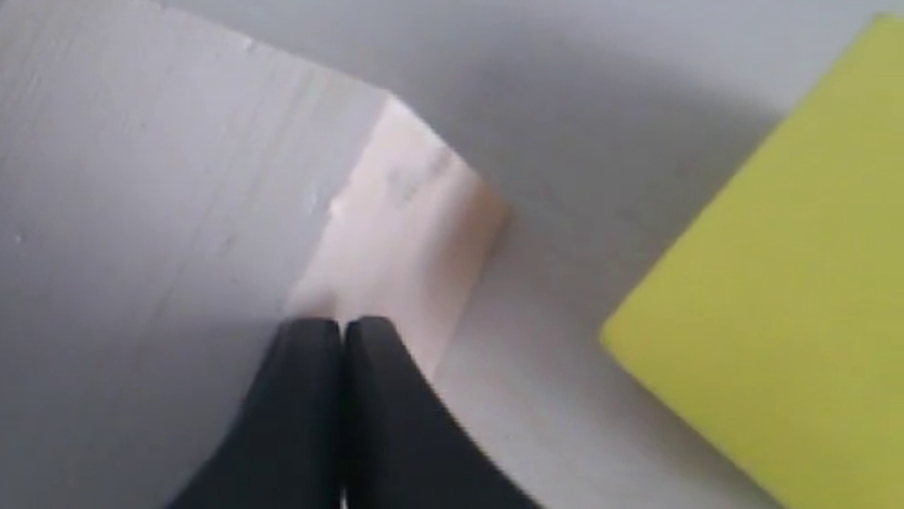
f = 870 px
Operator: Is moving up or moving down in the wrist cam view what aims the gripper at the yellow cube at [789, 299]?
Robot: Up
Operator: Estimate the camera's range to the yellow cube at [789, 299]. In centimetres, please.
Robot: 11.5cm
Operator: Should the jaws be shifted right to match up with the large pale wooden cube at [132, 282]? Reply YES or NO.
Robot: NO
